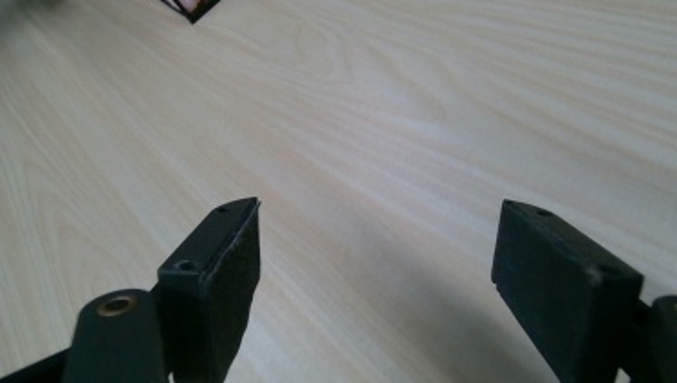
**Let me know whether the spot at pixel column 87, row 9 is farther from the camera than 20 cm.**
yes

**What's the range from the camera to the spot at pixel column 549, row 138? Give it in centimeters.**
roughly 15 cm

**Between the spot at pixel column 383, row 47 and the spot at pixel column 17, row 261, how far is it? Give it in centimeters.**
roughly 24 cm

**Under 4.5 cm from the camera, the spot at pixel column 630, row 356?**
no

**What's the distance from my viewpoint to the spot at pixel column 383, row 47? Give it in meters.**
roughly 0.21 m

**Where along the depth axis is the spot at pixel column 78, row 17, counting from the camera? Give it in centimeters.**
roughly 36 cm

